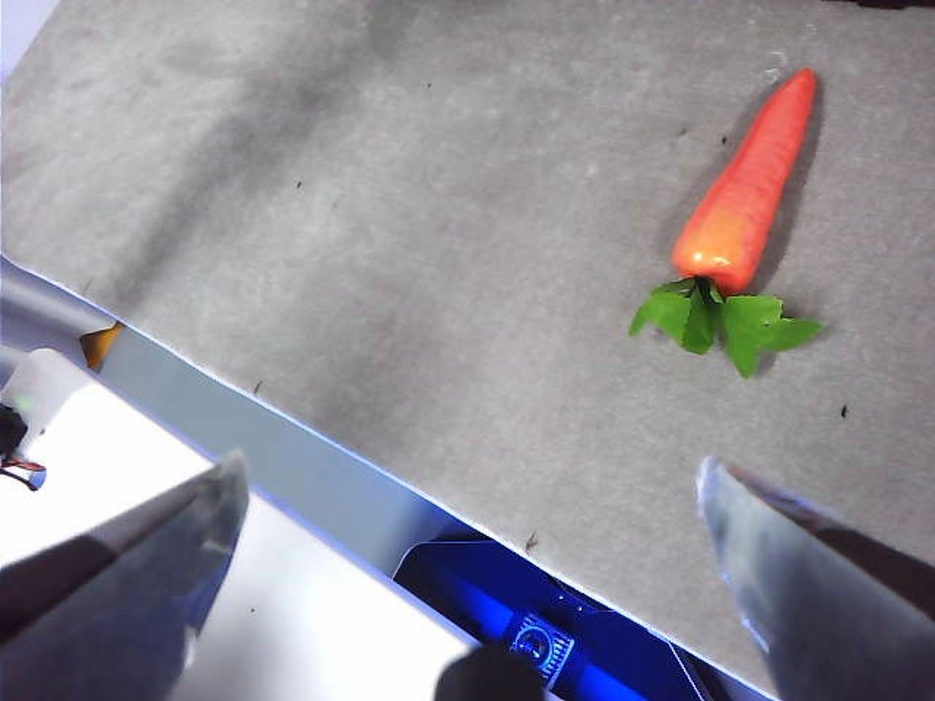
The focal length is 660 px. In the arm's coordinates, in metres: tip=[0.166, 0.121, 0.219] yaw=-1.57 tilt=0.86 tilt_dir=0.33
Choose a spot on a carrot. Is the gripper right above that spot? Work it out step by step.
Carrot: pixel (745, 190)
Going straight down, the gripper lands at: (632, 577)
Offset right in the picture ≈ 0.078 m
Offset up in the picture ≈ 0.179 m
Picture right, in the arm's axes = (cos(yaw), sin(yaw)) = (cos(-1.57), sin(-1.57)) = (0.001, -1.000)
Picture up, in the arm's axes = (-sin(yaw), cos(yaw)) = (1.000, 0.001)
Move = offset right · picture right + offset up · picture up = 0.078 · (0.001, -1.000) + 0.179 · (1.000, 0.001) = (0.179, -0.078) m
Target = tip + move = (0.166, 0.121) + (0.179, -0.078) = (0.345, 0.043) m
Distance to move = √(0.179² + (-0.078)²) = 0.195 m
Lined up (within 0.02 m)? 0.195 ≥ 0.02, so no
